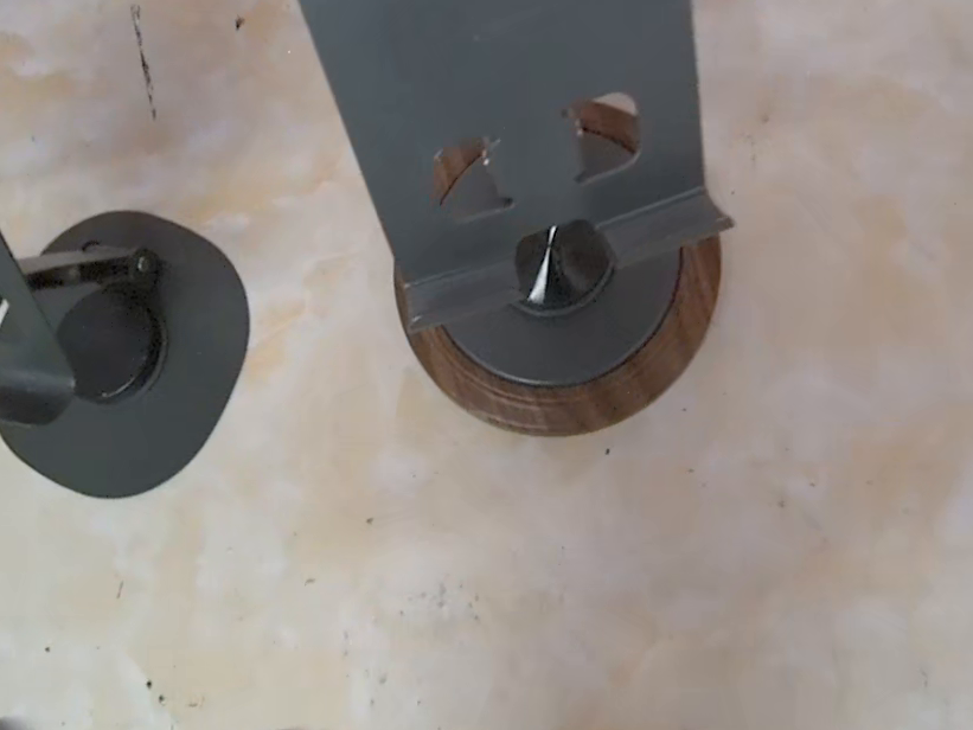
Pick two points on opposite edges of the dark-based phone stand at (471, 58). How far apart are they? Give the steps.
Physical span: about 6.6 cm
Edge pixels: (329, 78), (692, 28)
Span in pixels = sqrt((692 - 329)^2 + (78 - 28)^2) = 366 px
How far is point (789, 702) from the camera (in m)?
0.203
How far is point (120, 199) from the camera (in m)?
0.258
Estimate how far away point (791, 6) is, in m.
0.238
